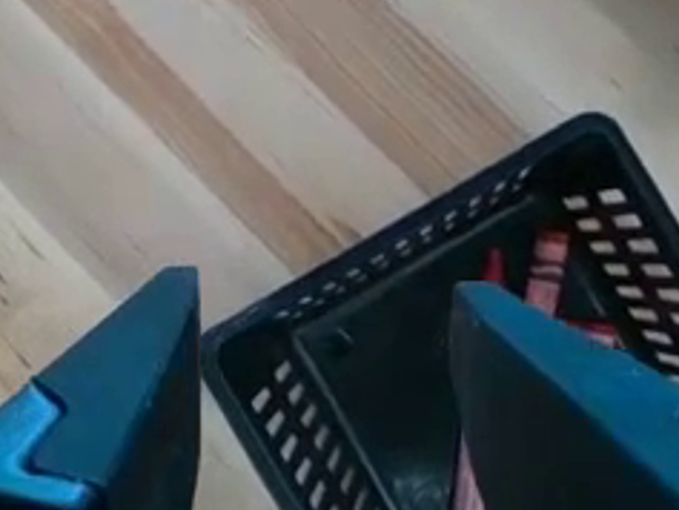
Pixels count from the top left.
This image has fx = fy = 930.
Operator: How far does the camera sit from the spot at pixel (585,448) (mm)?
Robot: 78 millimetres
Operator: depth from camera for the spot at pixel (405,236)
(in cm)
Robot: 22.6 centimetres
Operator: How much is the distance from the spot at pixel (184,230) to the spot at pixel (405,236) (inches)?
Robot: 3.2 inches
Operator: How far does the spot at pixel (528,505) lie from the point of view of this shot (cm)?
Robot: 8.9 centimetres
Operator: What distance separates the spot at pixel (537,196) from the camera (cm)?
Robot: 26.8 centimetres
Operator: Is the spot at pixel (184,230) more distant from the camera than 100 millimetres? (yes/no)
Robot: yes
